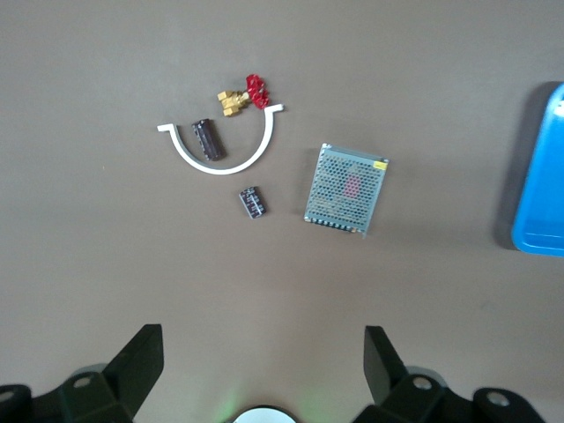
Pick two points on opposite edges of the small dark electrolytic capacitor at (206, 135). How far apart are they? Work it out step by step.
Actual size: about 6.4 cm
Endpoints: (200, 121), (217, 159)
Size in the image = sqrt((217 - 200)^2 + (159 - 121)^2) = 42 px
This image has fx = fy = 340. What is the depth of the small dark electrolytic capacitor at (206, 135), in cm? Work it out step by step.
Distance from the camera = focal length * actual size / size in the image = 340 * 6.4 / 42 = 51.8 cm
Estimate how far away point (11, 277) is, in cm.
64.1
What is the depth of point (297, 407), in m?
0.681
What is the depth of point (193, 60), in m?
0.525
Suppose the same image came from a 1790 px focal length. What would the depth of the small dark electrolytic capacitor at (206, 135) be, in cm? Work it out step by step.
Distance from the camera = focal length * actual size / size in the image = 1790 * 6.4 / 42 = 272.8 cm
